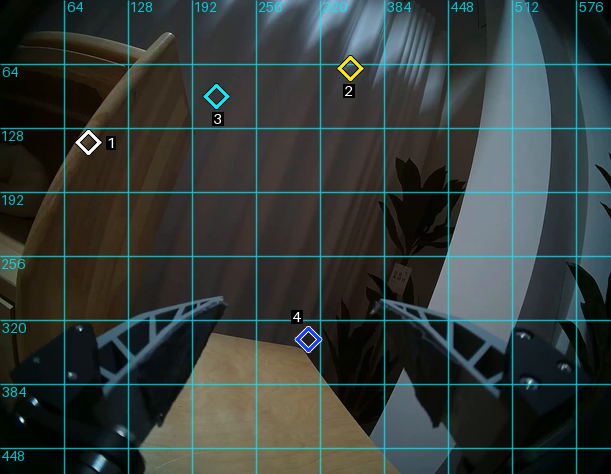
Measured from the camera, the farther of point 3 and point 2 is point 2.
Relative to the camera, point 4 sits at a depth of 122 centimetres.
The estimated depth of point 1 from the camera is 13 centimetres.
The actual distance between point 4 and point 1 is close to 126 centimetres.
